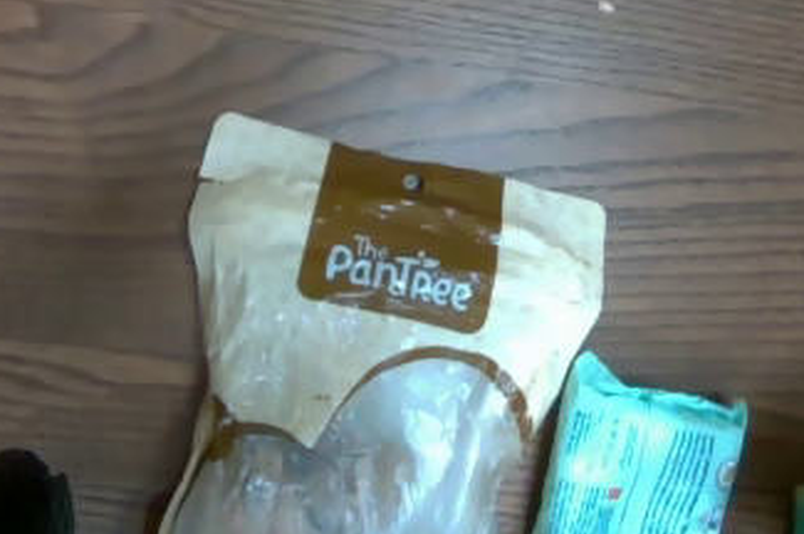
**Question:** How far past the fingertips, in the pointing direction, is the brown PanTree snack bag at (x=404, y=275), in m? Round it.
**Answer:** 0.18

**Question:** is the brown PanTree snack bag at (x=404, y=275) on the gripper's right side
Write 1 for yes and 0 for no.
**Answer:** 0

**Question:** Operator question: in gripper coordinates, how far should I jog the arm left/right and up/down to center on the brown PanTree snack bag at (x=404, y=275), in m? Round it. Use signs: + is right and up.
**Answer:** (-0.01, -0.07)

